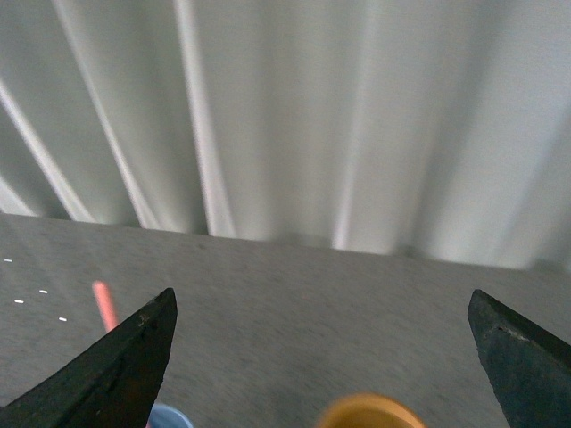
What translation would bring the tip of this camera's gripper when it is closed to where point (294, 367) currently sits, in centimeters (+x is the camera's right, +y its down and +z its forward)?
(0.3, 14.9, 30.6)

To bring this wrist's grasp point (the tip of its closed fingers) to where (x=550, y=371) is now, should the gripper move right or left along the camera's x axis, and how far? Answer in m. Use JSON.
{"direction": "right", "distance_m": 0.046}

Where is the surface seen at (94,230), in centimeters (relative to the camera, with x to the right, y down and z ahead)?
(-33.1, 2.1, 61.0)

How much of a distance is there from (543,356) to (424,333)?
395 millimetres

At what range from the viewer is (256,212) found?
1.774 ft

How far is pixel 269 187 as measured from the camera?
0.514 metres

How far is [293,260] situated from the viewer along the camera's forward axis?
53.5cm

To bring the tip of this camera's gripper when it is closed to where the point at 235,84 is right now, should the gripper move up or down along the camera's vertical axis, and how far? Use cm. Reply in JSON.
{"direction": "up", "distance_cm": 17.3}

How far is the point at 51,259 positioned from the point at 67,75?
0.286 m

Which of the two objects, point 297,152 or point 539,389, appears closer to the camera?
point 539,389

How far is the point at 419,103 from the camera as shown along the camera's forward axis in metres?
0.382

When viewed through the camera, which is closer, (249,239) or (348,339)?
(348,339)

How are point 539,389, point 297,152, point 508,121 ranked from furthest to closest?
point 297,152 → point 508,121 → point 539,389

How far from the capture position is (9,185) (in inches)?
23.64

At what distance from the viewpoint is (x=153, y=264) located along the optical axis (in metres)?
0.543

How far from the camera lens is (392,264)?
0.521 meters

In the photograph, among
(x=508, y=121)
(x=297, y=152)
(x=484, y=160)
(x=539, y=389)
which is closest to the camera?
(x=539, y=389)

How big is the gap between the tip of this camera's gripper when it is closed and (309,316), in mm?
375

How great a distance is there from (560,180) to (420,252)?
0.203 m

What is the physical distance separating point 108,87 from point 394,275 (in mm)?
445

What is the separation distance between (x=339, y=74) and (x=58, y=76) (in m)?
0.365

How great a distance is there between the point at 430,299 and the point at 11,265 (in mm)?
634

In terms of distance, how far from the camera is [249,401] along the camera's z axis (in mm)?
380

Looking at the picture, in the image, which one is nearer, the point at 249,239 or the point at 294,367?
the point at 294,367

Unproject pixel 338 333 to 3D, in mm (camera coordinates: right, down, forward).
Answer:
(65, 143, 437)

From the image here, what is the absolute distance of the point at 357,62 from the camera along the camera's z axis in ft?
1.194

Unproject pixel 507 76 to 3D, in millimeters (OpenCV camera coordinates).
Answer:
(224, -144, 355)
